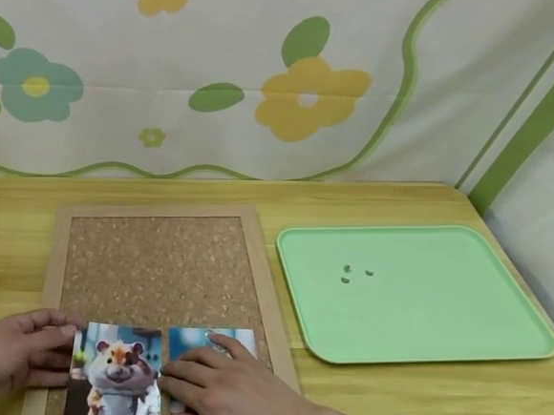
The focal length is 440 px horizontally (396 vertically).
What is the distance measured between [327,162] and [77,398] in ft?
1.755

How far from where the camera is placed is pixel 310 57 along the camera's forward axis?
61.8 cm

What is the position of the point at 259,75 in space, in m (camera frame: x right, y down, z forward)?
(-0.024, -0.197, 0.618)

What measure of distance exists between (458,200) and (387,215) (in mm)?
133

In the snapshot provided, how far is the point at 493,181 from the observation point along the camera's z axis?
80.4 centimetres

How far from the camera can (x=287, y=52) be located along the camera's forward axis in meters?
0.602

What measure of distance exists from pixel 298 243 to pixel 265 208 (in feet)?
0.265

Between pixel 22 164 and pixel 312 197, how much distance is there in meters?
0.474

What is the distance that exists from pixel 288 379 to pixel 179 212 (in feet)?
0.964

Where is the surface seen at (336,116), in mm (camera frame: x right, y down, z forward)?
(82, -146, 697)

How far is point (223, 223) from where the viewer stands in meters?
0.665

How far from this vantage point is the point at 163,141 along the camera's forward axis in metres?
0.663

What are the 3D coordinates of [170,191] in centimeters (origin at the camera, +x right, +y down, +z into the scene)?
(-16.5, -2.9, 69.2)

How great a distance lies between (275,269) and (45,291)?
31.2 centimetres

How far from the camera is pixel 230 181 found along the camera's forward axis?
0.753 meters

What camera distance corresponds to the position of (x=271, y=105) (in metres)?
0.658

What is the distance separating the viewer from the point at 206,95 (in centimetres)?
62.2

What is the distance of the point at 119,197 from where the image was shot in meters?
0.658

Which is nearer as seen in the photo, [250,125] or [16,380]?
[16,380]
